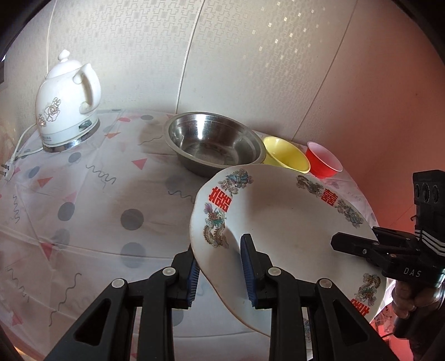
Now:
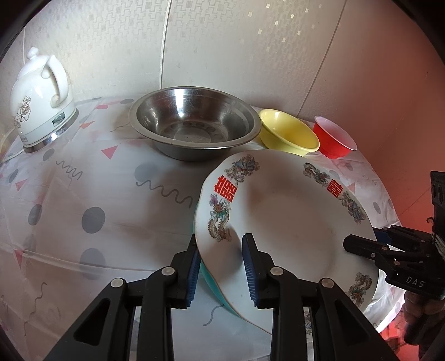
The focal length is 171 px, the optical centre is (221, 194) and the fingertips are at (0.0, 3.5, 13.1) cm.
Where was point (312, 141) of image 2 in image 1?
[304, 164]
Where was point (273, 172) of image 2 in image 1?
[267, 185]
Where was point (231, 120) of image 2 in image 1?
[242, 146]
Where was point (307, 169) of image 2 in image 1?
[300, 181]
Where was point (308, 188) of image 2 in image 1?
[302, 198]
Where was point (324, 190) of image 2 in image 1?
[319, 200]
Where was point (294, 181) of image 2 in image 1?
[289, 193]
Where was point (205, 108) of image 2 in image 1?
[221, 134]
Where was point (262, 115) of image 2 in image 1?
[265, 141]
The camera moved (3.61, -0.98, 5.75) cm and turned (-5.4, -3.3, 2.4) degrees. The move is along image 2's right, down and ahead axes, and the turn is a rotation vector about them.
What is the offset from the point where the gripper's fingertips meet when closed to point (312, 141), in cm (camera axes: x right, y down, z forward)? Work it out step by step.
In image 1: (304, 164)
Lens distortion: too large to triangulate
Depth ~ 26.2 cm
Right of the camera ~ 16.2 cm
Down from the camera ~ -9.4 cm
Offset = (right, down, depth) - fingertips = (16.2, -9.4, 26.2) - (0.0, 3.5, 13.1) = (16.2, -12.9, 13.1) cm
Is that point where the fingertips would close? no
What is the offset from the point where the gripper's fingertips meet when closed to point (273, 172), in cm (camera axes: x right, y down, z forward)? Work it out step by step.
In image 1: (267, 185)
Lens distortion: small
With the camera's turn undone = (267, 185) rotated by (5.4, 3.3, -2.4) degrees = (277, 166)
Parallax in y = 166 - 172 = -6 px, too small to triangulate
Depth ~ 18.7 cm
Right of the camera ~ 6.0 cm
Down from the camera ~ -2.4 cm
Offset = (right, down, depth) - fingertips = (6.0, -2.4, 18.7) - (0.0, 3.5, 13.1) = (6.0, -5.9, 5.6) cm
Is that point where the fingertips would close? no
